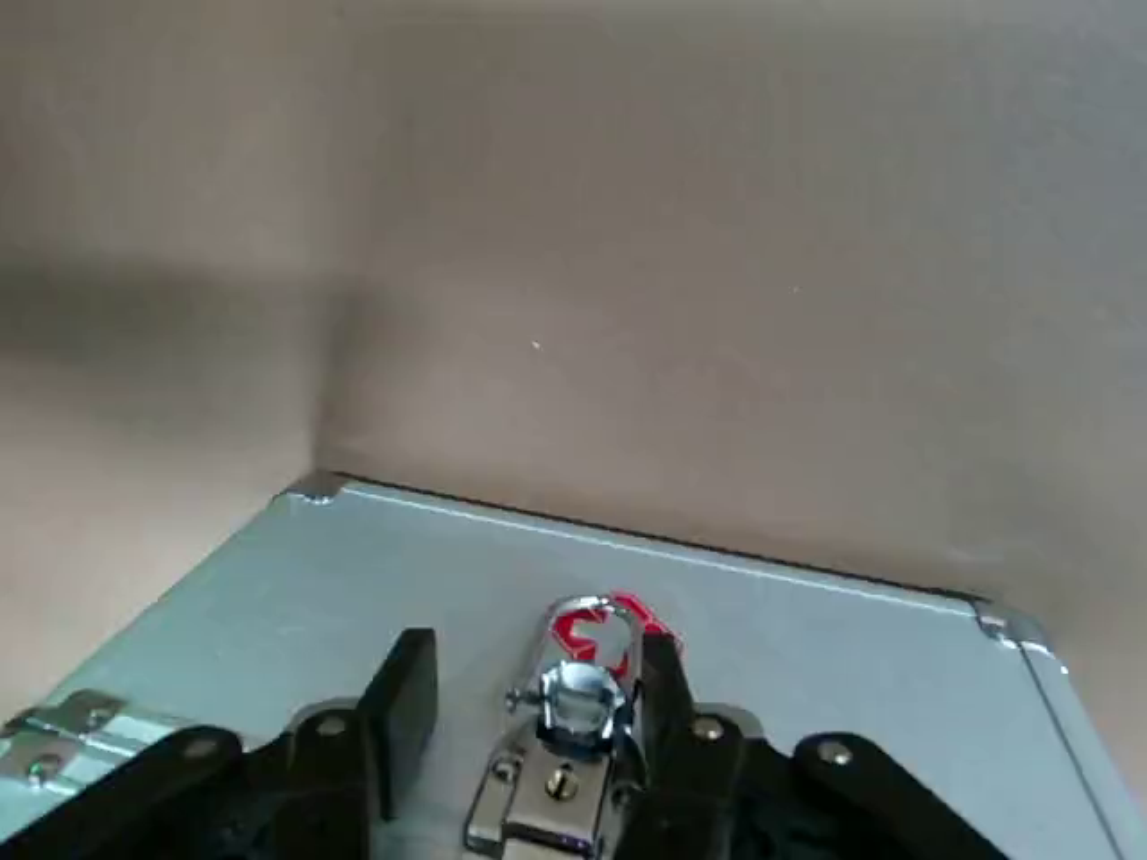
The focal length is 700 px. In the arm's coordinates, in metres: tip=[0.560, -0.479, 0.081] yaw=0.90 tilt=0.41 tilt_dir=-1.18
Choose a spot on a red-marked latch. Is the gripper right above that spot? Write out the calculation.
Red-marked latch: at (577, 688)
Spot straight below the gripper: (539, 665)
Error right in the picture ≈ 0.010 m
Error up in the picture ≈ -0.004 m
Picture right, in the arm's axes = (cos(yaw), sin(yaw)) = (cos(0.90), sin(0.90)) = (0.622, 0.783)
Picture up, in the arm's axes = (-sin(yaw), cos(yaw)) = (-0.783, 0.622)
Move = error right · picture right + error up · picture up = 0.010 · (0.622, 0.783) + (-0.004) · (-0.783, 0.622) = (0.009, 0.005) m
Goal = tip + move = (0.560, -0.479) + (0.009, 0.005) = (0.569, -0.474) m
Length of the move = √(0.009² + 0.005²) = 0.010 m
Lined up (within 0.02 m)? 0.010 < 0.02, so yes
